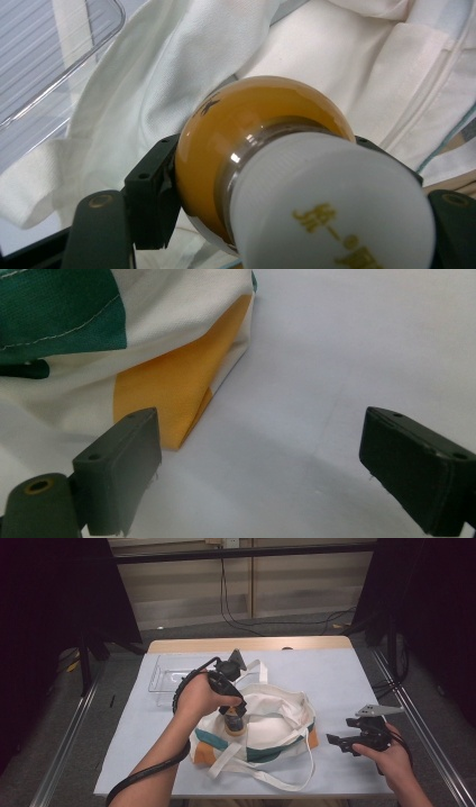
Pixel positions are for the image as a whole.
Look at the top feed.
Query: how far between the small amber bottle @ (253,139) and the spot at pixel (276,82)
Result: roughly 2.9 cm
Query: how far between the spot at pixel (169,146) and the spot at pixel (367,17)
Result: roughly 22.8 cm
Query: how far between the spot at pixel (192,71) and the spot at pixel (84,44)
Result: roughly 10.6 cm
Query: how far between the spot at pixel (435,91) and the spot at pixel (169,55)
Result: roughly 18.9 cm
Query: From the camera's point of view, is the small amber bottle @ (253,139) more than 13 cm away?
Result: no
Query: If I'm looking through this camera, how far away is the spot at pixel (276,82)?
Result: roughly 9.4 cm
